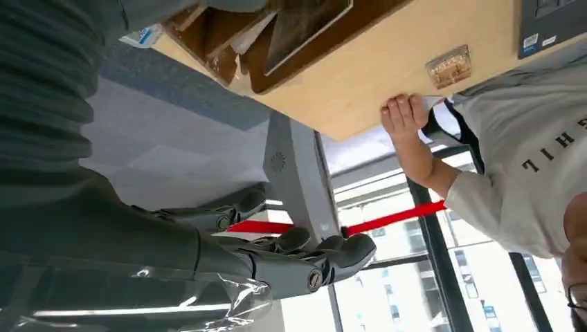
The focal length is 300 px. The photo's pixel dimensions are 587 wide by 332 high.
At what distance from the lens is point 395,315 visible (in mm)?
3425

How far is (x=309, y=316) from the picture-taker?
10.406ft

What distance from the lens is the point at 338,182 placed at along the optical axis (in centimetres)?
373.7

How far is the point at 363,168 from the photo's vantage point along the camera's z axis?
3602 millimetres

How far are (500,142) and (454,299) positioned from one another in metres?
2.605

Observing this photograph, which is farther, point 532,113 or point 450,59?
point 532,113

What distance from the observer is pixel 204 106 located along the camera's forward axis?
5.824ft

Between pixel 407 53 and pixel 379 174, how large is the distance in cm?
314.4

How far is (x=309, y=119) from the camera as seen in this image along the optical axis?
0.544 metres

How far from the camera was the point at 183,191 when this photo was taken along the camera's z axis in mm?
3196

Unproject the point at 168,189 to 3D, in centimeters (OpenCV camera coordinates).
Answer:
(-126.7, 21.0, 301.9)

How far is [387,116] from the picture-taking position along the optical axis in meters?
0.575

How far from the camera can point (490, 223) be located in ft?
2.395

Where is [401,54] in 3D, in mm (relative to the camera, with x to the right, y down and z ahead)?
(149, -158, 411)

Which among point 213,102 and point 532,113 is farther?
point 213,102

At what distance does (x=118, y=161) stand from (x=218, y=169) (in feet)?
2.705

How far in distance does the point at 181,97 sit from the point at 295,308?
2373mm

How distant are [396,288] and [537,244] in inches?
123.37

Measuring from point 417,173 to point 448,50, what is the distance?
16.41 inches

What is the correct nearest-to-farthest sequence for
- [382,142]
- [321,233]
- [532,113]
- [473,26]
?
1. [473,26]
2. [532,113]
3. [321,233]
4. [382,142]

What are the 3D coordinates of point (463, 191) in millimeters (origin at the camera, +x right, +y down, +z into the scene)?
(438, 61, 769)

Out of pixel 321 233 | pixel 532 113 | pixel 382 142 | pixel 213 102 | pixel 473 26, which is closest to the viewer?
pixel 473 26

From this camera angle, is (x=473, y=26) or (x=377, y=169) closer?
(x=473, y=26)
